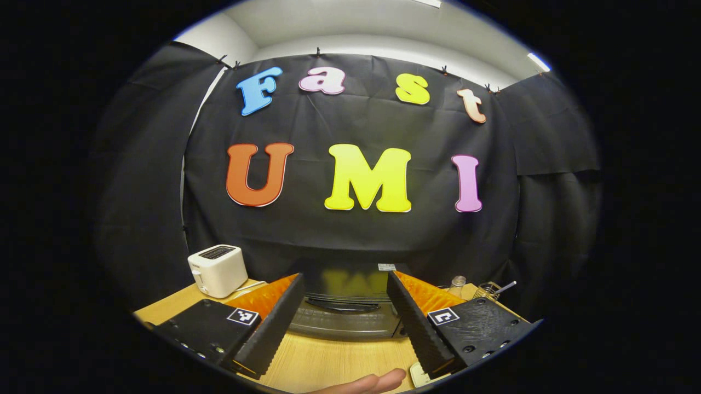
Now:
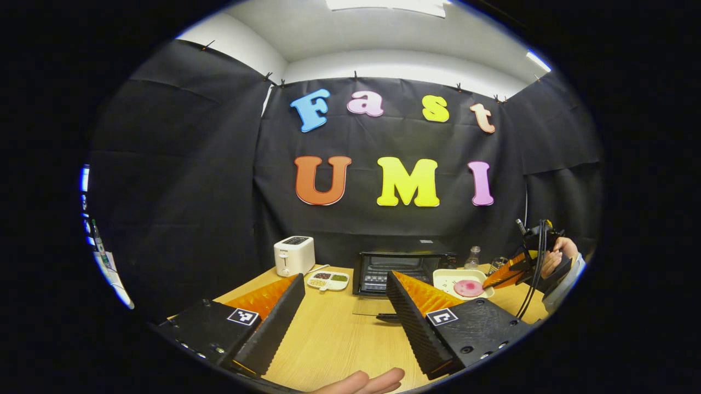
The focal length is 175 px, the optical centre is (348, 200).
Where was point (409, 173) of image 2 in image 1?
[372, 166]
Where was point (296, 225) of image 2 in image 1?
[226, 230]
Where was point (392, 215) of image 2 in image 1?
[345, 222]
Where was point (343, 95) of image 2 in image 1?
[298, 72]
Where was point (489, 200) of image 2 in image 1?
[477, 206]
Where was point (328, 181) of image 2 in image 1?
[263, 176]
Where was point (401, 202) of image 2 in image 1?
[358, 205]
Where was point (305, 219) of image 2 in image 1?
[236, 224]
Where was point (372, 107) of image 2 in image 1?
[330, 84]
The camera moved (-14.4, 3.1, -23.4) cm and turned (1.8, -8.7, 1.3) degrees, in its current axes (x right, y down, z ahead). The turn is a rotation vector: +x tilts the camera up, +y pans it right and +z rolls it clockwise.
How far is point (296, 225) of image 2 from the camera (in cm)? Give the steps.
In image 1: (226, 230)
Lens distortion: too large to triangulate
Depth by eye ≈ 94.0 cm
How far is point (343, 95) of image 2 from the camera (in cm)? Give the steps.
In image 1: (298, 72)
Lens distortion: too large to triangulate
Depth by eye ≈ 96.8 cm
